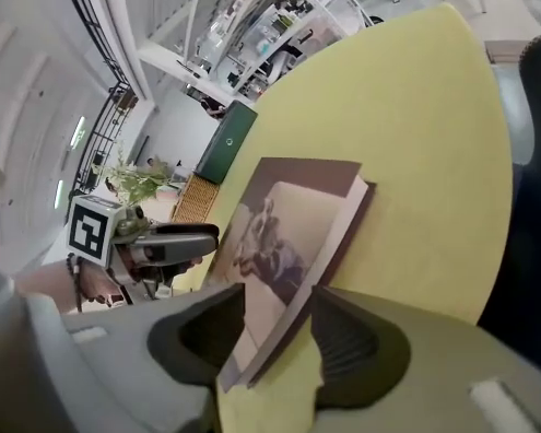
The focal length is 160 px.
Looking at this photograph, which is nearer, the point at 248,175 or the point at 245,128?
the point at 248,175

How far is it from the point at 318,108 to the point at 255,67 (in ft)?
6.127

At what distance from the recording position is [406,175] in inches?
3.84

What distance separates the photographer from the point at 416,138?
0.094 metres

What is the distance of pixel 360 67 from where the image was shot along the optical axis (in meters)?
0.165

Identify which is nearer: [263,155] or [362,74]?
[362,74]

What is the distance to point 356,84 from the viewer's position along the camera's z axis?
163 millimetres

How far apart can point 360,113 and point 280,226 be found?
0.499 ft

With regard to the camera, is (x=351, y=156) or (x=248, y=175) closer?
(x=351, y=156)

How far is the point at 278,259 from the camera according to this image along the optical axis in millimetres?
144

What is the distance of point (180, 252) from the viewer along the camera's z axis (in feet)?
0.586

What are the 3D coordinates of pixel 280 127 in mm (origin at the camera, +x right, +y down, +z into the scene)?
(18, -171, 291)

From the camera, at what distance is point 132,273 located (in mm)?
187

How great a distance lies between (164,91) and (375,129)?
20.270 feet

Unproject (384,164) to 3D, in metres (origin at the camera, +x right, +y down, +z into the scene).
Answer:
(0.093, -0.041, 0.114)

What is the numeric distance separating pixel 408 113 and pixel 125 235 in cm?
32.9

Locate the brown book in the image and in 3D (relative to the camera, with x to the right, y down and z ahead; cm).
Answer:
[287, 225], at (1.6, 0.9, 15.0)

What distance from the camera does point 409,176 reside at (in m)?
0.095
